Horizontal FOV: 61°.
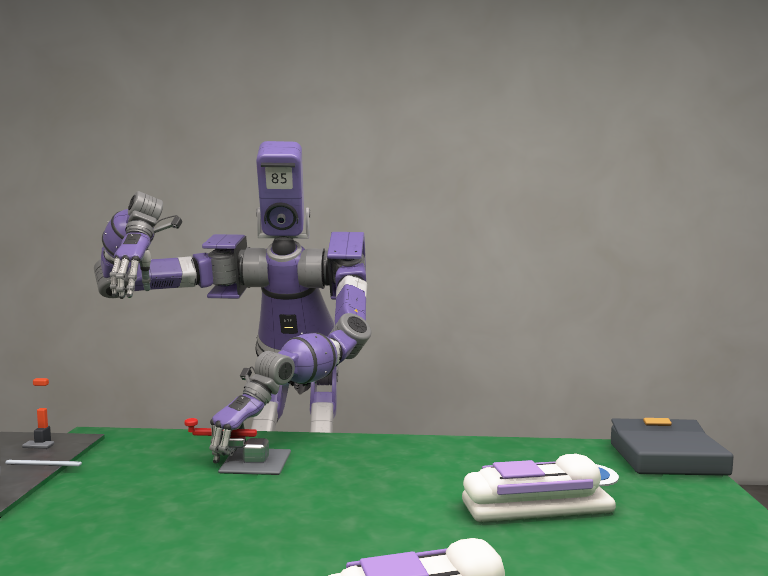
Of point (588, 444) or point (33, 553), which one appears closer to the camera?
point (33, 553)

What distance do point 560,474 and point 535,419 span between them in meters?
2.072

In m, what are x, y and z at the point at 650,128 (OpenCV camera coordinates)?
(1.218, -0.729, 3.002)

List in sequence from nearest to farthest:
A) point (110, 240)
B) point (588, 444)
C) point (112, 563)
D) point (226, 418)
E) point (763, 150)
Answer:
point (112, 563) → point (226, 418) → point (588, 444) → point (110, 240) → point (763, 150)

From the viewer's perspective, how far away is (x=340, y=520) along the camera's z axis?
1165 millimetres

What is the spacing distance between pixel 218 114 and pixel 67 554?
2.395 m

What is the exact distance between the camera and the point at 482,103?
118.89 inches

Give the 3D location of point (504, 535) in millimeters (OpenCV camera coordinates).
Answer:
(205, 421, 1118)

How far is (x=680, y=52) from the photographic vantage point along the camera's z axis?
9.694 feet

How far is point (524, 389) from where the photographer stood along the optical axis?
318.0cm

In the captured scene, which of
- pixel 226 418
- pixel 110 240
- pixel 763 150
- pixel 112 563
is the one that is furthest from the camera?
pixel 763 150

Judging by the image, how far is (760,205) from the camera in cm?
302.4

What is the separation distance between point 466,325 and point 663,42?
155.9 centimetres

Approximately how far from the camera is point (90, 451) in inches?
58.10

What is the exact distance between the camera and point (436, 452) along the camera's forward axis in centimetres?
148.9

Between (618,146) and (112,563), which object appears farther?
(618,146)

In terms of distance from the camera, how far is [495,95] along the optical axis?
3013 mm

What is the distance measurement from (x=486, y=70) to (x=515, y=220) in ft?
2.290

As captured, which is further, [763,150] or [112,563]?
[763,150]

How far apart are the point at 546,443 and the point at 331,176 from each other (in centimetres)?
188.8

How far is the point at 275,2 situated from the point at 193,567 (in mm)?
2650

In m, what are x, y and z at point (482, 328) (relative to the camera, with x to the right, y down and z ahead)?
(0.473, 0.194, 3.151)

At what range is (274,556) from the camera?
1.044 m
